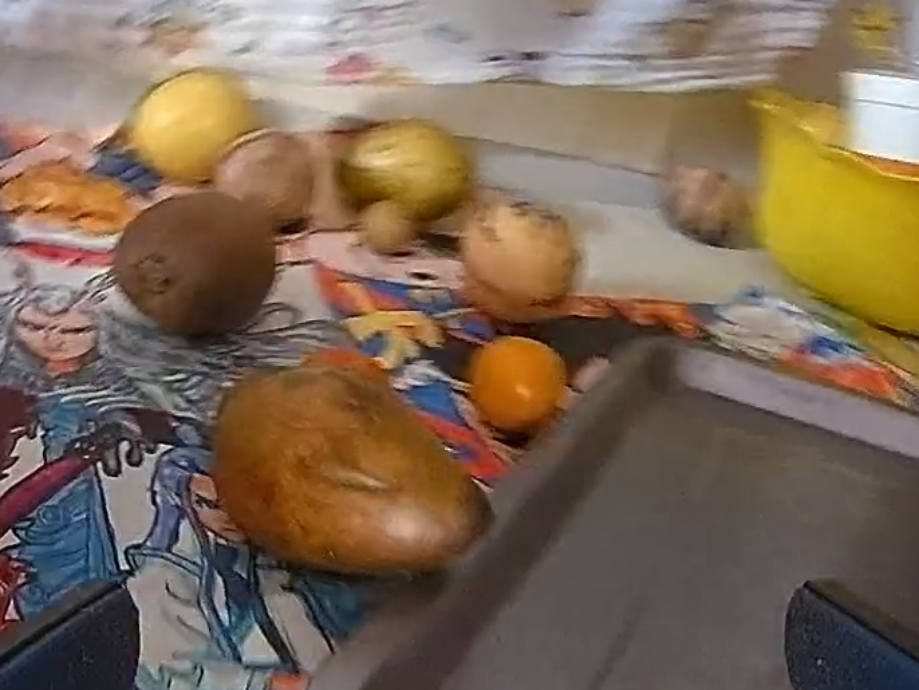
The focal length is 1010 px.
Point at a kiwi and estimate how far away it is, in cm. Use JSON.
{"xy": [197, 264], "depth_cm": 32.8}
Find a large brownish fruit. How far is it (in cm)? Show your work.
Location: (344, 476)
Edge pixels: (259, 548), (413, 410)
Apparent size = √((413 − 259)² + (548 − 410)²) = 207 px
Actual size ≈ 5.2 cm
Distance from the camera = focal length × actual size / apparent size = 1010 × 5.2 / 207 = 25.4 cm
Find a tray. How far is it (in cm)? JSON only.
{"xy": [720, 549], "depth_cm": 30.9}
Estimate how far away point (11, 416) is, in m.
0.263
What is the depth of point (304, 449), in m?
0.235
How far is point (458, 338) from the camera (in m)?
0.408
